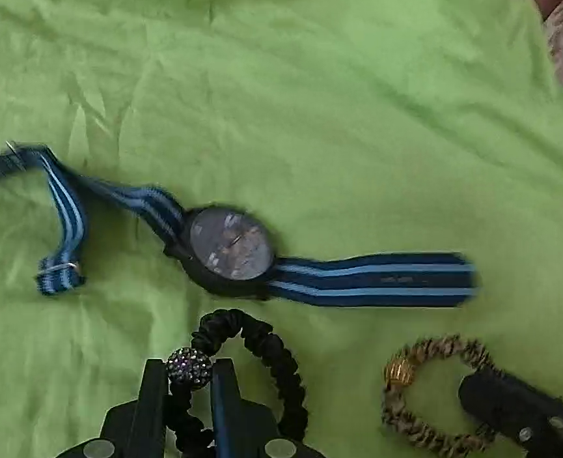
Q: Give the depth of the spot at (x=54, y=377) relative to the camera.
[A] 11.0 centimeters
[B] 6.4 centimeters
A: A
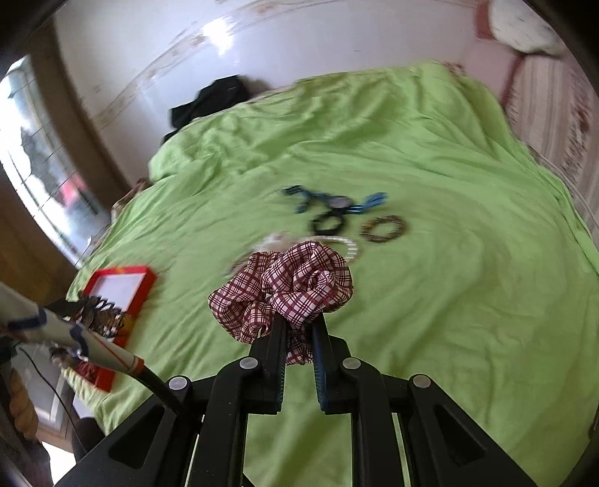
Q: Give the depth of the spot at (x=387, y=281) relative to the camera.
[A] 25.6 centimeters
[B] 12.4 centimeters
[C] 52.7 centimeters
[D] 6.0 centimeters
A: A
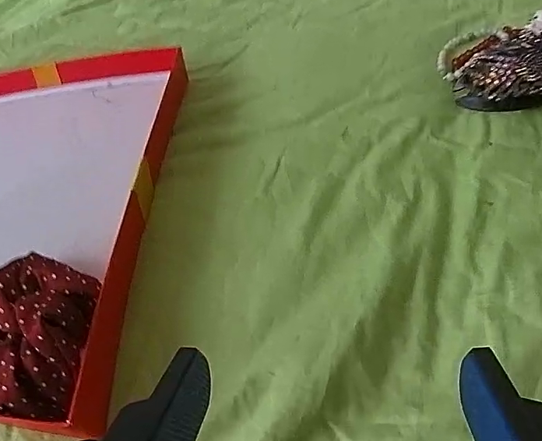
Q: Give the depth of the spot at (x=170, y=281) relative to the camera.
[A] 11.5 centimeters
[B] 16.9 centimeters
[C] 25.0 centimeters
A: C
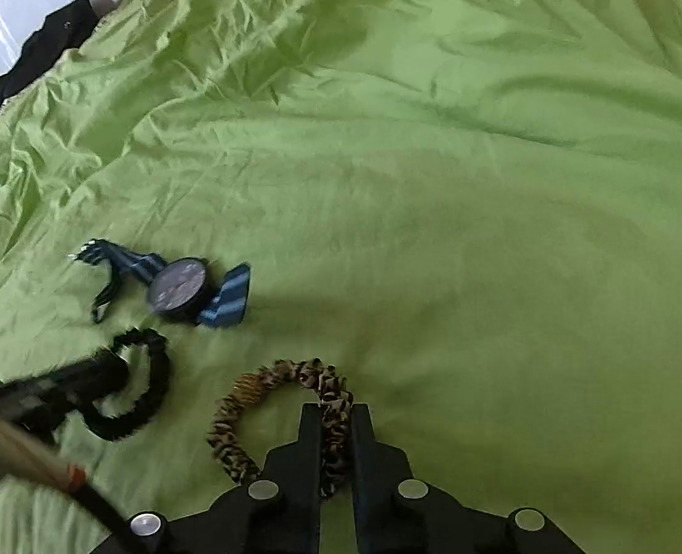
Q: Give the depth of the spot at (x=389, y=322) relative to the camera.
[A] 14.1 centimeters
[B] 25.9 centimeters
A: A
